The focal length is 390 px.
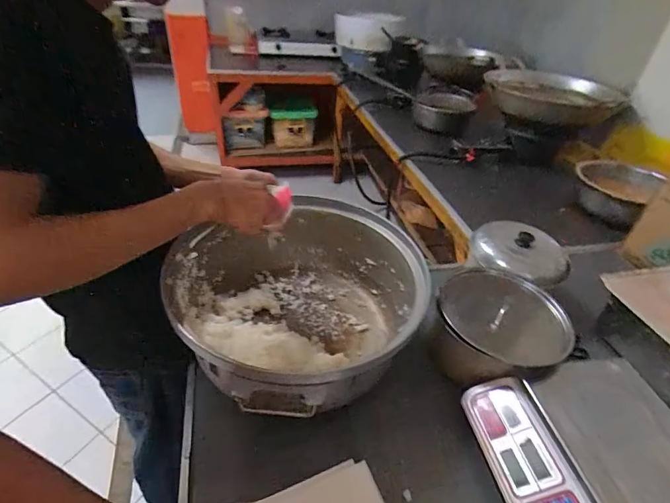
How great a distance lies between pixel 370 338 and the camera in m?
0.820

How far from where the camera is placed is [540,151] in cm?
169.0

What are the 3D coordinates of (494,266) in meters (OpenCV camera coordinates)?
(0.366, 0.034, 0.892)

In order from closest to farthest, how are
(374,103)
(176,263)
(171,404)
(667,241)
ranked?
(176,263) → (171,404) → (667,241) → (374,103)

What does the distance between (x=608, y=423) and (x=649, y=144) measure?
138.7 cm

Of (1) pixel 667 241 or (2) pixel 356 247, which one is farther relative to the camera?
(1) pixel 667 241

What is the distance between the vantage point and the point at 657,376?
766 millimetres

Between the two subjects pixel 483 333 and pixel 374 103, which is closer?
pixel 483 333

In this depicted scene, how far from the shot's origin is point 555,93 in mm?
1802

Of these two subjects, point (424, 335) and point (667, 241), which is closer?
point (424, 335)

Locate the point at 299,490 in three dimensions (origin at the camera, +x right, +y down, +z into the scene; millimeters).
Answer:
(-54, 362, 590)

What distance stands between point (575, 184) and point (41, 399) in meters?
2.183

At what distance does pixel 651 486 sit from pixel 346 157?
2512 mm

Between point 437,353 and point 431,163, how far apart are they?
1.166 metres

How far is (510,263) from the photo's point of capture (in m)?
0.909

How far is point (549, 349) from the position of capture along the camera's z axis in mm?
702

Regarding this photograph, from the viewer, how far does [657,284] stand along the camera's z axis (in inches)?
33.66

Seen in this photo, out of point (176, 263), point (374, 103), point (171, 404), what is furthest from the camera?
point (374, 103)

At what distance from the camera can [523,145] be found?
168.5 centimetres

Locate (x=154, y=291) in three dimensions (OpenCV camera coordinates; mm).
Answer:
(-316, 70, 681)

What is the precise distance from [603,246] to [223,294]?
112.7cm

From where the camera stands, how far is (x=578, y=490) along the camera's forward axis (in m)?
0.553

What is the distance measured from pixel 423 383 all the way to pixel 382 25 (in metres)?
2.365
